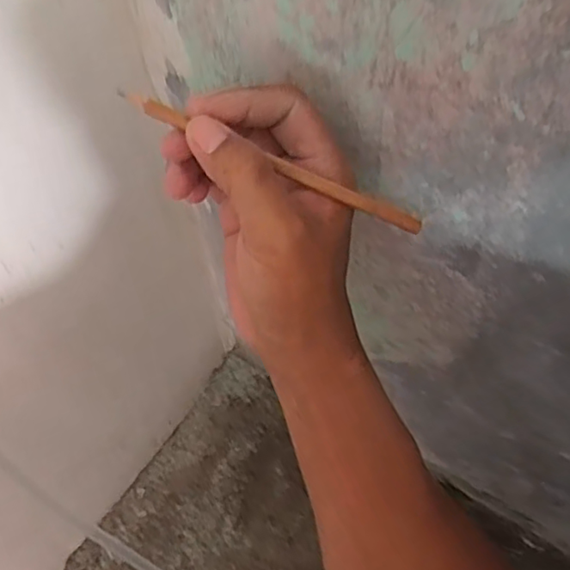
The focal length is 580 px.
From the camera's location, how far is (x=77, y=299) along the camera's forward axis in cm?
43.0

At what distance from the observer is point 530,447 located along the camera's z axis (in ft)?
1.58

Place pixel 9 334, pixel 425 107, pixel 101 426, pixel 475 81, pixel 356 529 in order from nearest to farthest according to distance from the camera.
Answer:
pixel 475 81, pixel 425 107, pixel 356 529, pixel 9 334, pixel 101 426

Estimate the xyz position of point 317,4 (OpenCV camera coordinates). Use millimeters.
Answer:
(15, -126, 261)

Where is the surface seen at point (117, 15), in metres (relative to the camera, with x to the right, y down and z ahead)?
(-0.096, -0.154, 0.333)

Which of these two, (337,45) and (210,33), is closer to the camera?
(337,45)

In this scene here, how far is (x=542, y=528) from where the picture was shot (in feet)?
1.98

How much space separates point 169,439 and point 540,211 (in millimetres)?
546

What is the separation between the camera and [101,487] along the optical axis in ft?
1.97

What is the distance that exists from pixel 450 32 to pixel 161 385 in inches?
18.52

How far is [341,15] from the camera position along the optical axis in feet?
0.85

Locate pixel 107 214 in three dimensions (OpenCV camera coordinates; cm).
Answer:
(-12.3, -4.9, 40.6)

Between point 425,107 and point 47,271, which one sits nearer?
point 425,107

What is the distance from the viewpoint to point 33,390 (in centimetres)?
43.0

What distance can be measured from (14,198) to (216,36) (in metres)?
0.14

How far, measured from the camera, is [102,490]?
603 mm

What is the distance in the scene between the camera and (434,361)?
0.46m

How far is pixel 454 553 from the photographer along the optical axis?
29.9cm

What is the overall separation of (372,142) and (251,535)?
1.632 ft

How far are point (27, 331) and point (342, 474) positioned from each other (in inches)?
9.20

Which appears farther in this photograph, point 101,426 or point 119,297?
point 101,426

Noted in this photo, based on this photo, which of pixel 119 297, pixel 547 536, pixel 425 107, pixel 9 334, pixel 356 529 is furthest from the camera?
pixel 547 536

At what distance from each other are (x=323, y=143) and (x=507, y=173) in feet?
0.29
